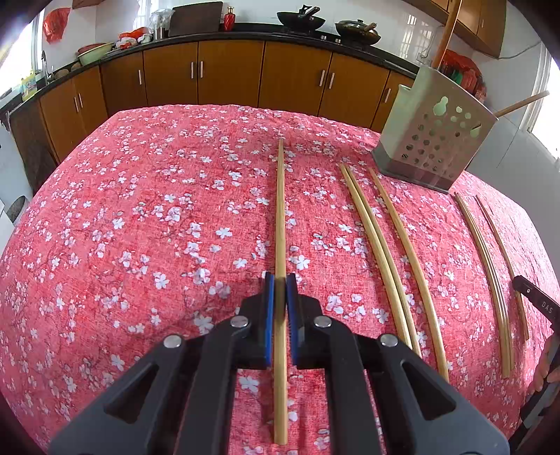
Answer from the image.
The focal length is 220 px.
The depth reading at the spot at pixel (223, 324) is 7.4 centimeters.
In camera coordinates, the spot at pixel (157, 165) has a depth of 18.4 centimeters.
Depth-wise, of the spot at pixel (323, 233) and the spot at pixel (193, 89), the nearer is the spot at pixel (323, 233).
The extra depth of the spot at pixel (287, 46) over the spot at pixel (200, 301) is 73.8 centimeters.
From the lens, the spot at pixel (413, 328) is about 11.3 centimeters away.
